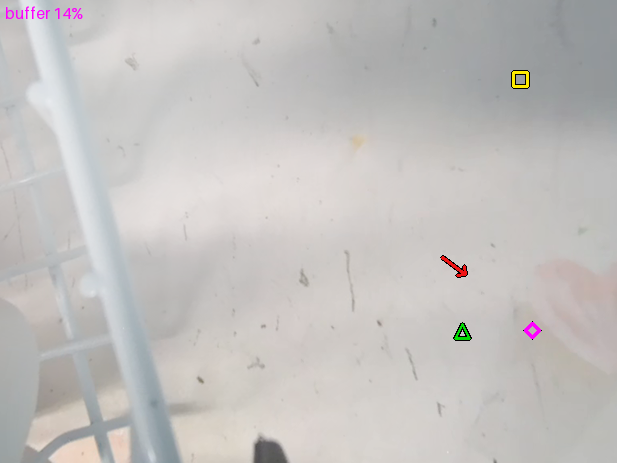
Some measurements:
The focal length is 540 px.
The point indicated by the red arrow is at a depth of 18.8 centimeters.
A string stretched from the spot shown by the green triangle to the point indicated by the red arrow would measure 1.7 centimeters.
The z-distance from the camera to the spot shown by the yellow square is 18.0 centimeters.
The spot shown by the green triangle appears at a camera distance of 19.0 centimeters.
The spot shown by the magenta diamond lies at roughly 19.0 centimeters from the camera.
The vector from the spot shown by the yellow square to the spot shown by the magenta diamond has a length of 7.3 centimeters.
